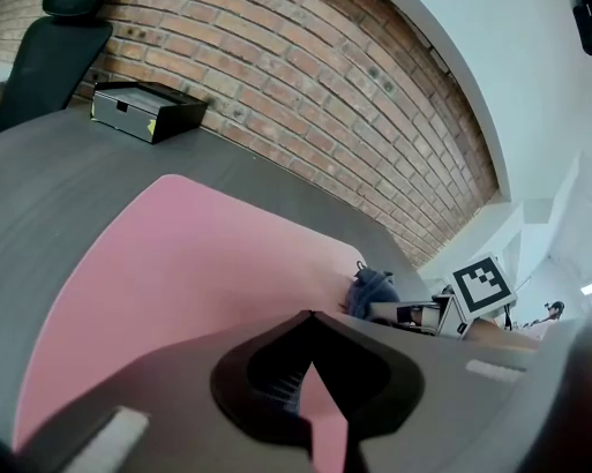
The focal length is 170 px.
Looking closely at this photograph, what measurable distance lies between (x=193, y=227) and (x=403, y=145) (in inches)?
29.03

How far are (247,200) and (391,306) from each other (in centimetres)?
30.2

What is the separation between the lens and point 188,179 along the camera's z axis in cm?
27.1

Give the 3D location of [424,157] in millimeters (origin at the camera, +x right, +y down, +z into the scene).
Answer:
(543, -339, 588)

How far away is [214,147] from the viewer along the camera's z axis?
1.384ft

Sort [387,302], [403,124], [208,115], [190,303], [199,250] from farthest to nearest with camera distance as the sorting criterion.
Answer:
[403,124] → [208,115] → [387,302] → [199,250] → [190,303]

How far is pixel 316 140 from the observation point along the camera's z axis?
21.27 inches

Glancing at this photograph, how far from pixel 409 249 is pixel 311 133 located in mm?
900

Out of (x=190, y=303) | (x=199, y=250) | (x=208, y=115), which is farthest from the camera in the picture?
(x=208, y=115)

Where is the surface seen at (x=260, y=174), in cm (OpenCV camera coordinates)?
(-9.7, -16.4, 44.5)

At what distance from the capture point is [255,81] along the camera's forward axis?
0.408m

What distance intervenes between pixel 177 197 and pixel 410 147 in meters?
0.772

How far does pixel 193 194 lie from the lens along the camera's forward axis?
0.254m

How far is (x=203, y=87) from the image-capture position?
398mm

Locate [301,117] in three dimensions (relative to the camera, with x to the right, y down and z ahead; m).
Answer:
(0.013, -0.383, 0.489)

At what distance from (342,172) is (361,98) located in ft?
0.891

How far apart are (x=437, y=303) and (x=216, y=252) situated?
27.3 centimetres

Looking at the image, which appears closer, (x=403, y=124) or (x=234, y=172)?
(x=234, y=172)

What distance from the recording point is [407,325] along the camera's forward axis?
175 millimetres

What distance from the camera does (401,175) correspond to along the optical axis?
642 millimetres

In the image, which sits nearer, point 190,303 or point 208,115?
point 190,303

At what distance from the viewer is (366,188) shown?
67.3cm

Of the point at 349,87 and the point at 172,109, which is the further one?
the point at 349,87
